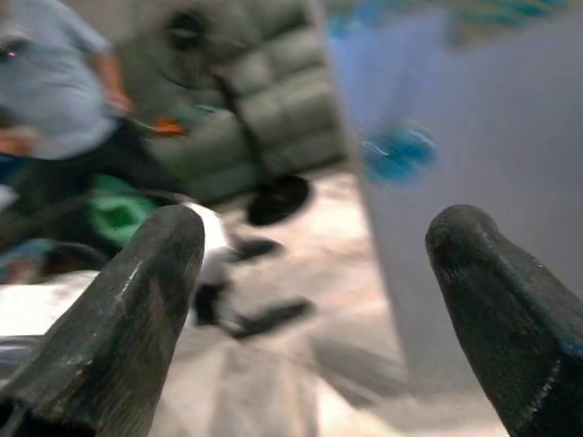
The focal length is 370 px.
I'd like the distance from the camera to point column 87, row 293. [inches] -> 2.5 inches
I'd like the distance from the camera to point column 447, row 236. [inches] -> 3.6 inches
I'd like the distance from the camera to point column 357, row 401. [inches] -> 34.0 inches
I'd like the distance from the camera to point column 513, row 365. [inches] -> 2.7 inches
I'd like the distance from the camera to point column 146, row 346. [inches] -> 2.7 inches
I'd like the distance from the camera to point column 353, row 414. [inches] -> 33.4 inches
